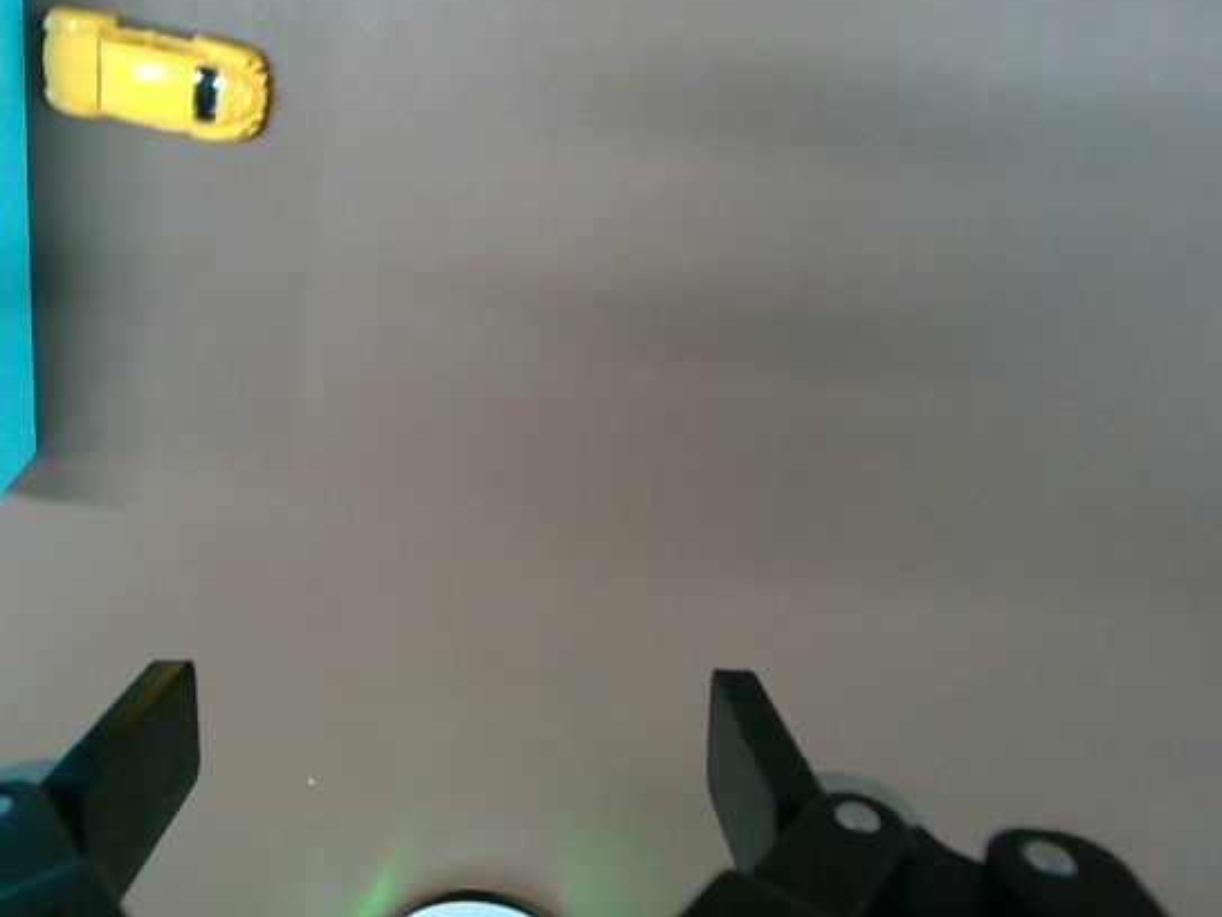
Someone sees this photo directly on a screen. Which half, left or right, should they look at to find the yellow beetle car? left
Which half of the photo would a careless crop have to discard to lose the yellow beetle car, right or left? left
